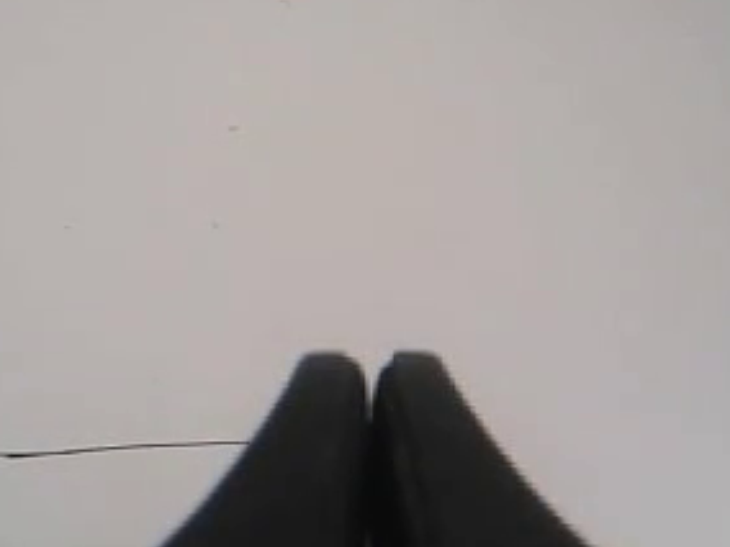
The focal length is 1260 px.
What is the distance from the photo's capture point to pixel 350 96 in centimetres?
50.5

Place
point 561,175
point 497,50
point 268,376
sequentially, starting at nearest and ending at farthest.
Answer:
point 268,376 → point 561,175 → point 497,50

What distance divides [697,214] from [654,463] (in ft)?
0.415

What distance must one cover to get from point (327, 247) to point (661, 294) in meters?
0.111

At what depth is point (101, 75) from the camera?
505 mm

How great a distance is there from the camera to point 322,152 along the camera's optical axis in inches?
18.60

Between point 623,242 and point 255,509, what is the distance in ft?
1.202

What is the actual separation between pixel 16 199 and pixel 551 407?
19.6cm

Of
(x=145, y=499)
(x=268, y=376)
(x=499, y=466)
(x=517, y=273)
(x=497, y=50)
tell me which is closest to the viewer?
(x=499, y=466)

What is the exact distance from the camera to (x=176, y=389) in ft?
1.221

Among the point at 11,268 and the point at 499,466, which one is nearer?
the point at 499,466

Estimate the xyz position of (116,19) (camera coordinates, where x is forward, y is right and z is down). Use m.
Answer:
(0.544, -0.108, -0.111)

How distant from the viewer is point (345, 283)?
414 millimetres

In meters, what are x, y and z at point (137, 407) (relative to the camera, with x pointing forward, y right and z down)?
(0.366, -0.065, 0.038)

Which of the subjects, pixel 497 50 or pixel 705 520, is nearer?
pixel 705 520

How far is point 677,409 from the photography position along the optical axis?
37.9cm

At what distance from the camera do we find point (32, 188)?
44.4cm

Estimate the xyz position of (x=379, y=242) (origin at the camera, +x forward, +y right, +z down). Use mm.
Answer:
(432, 5, -11)

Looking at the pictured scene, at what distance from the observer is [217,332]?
391 mm

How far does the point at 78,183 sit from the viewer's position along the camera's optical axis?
0.447 m

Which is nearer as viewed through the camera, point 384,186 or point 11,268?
point 11,268

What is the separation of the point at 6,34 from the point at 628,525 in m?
0.330

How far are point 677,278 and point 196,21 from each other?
242 mm
